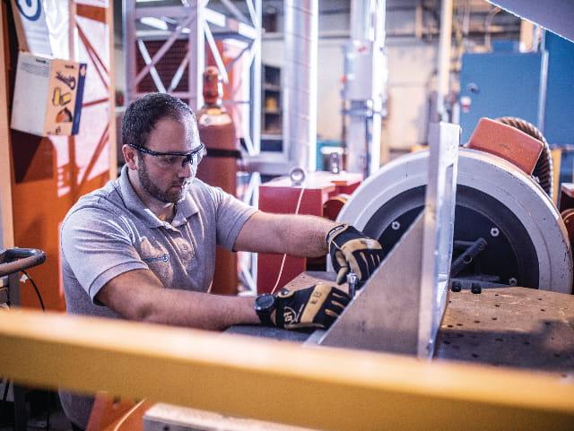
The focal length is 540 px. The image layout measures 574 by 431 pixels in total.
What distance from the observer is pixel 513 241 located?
5.67 feet

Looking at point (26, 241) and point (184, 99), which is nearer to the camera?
point (26, 241)

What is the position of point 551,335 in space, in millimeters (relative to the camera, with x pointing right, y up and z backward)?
(637, -290, -1294)

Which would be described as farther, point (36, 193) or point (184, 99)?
point (184, 99)

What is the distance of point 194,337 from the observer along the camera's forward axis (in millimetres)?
575

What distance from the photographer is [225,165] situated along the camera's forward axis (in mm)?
4039

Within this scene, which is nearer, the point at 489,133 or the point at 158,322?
the point at 158,322

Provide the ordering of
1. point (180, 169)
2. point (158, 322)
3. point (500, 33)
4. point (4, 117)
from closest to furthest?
point (158, 322), point (180, 169), point (4, 117), point (500, 33)

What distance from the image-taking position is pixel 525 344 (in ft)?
4.05

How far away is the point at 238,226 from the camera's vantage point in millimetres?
2162

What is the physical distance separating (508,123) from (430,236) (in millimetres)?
1587

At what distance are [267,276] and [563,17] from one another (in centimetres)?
201

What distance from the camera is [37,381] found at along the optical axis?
1.97 ft

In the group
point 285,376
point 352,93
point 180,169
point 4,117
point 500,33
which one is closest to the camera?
point 285,376

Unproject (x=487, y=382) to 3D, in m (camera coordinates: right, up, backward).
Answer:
(0.19, -0.16, -0.50)

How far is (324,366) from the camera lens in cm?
53

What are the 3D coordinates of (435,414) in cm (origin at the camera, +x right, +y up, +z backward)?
(14, -19, -51)

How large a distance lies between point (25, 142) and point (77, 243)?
65.1 inches

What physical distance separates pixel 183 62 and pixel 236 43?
133 cm

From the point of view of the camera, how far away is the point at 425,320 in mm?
996

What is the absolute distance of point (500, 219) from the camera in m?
1.73

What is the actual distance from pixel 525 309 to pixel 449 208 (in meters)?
0.40

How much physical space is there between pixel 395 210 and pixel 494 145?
0.43 meters
